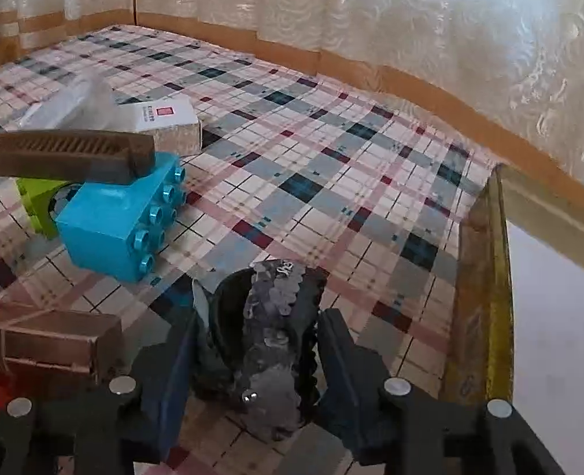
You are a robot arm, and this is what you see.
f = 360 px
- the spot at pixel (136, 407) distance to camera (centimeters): 6.9
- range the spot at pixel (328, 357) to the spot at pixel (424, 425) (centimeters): 3.8
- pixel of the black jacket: not in the image
